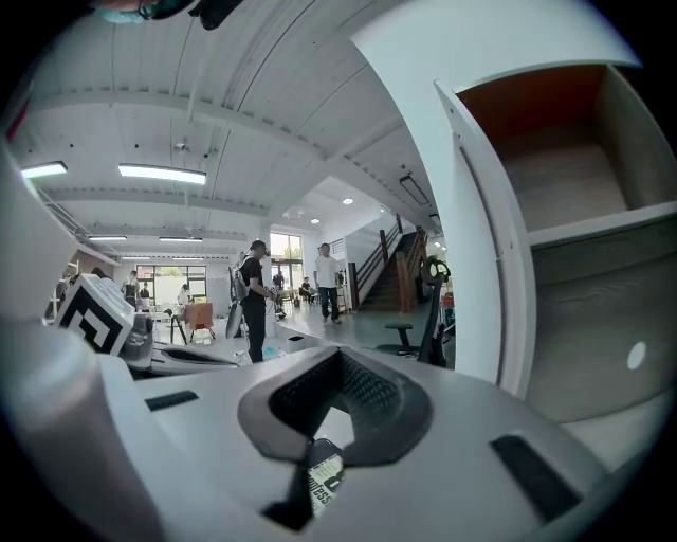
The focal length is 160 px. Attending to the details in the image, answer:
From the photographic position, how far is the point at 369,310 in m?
3.702

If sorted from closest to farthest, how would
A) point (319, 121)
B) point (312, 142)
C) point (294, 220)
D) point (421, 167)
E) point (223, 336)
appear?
point (319, 121)
point (312, 142)
point (421, 167)
point (223, 336)
point (294, 220)

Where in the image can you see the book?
[324, 484]

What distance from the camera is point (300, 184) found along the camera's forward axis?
2.343 meters

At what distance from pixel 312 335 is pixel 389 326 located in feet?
4.538

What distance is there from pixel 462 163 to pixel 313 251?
468.7 cm

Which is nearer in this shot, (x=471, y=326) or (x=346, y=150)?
(x=471, y=326)

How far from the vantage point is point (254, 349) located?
5.531ft

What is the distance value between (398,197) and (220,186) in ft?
11.270

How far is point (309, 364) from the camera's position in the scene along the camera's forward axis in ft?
0.252

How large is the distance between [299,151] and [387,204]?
2.079 meters

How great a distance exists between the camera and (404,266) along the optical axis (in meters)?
3.019

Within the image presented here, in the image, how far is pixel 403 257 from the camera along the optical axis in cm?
303.6

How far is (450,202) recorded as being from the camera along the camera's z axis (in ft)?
0.795

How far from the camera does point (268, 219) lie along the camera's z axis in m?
3.220

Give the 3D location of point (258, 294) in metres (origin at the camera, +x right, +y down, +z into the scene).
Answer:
(-0.962, 0.298, 1.754)

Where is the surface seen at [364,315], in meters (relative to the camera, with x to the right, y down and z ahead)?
(0.507, 0.972, 3.245)

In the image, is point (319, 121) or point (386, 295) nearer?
point (319, 121)
